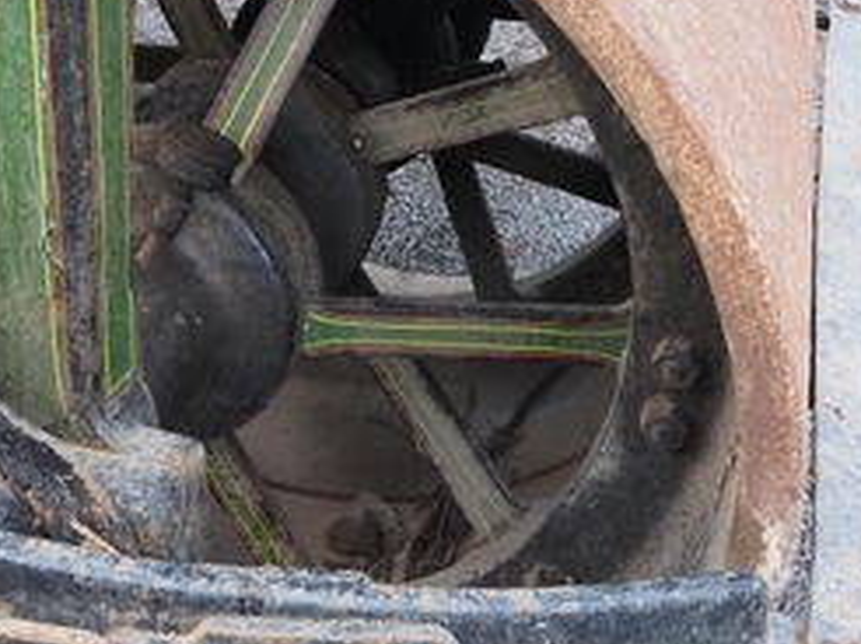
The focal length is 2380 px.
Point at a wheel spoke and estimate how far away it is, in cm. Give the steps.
Position in the image: (467, 330)
Opposite edges: (302, 327), (628, 334)
Size in the image = sqrt((628 - 302)^2 + (334 - 327)^2) = 326 px
Actual size ≈ 29.4 cm
Depth = focal length * actual size / size in the image = 2380 * 29.4 / 326 = 214.6 cm
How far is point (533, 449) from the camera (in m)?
2.635
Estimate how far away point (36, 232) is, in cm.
176.1
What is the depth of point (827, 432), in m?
1.881
